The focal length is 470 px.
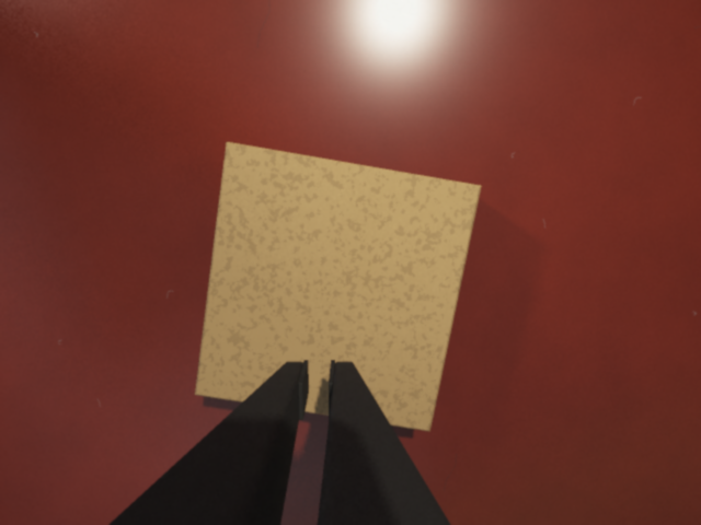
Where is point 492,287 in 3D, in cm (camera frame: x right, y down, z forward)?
(6.4, 1.1, 21.2)

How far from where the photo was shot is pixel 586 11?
0.637ft

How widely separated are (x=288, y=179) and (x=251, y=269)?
1.45 inches

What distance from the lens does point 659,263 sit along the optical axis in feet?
0.691

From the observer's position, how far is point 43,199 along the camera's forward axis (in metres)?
0.205

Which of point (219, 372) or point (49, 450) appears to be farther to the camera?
point (49, 450)

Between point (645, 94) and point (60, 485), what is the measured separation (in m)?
0.321

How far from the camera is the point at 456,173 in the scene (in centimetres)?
20.4

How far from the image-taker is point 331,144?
0.663ft

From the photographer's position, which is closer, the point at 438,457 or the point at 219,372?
the point at 219,372

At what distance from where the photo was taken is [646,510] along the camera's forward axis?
230 mm

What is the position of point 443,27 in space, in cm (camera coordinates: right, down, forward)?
(3.8, -9.8, 19.5)

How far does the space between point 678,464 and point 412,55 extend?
0.229 m

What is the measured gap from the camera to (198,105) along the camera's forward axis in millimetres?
199

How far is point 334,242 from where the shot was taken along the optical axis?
17.7 centimetres

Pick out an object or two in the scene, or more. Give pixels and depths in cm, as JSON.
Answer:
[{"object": "box", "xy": [334, 278], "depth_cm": 17.9}]

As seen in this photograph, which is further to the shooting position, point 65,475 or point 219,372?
point 65,475

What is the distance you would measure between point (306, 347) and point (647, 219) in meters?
0.160
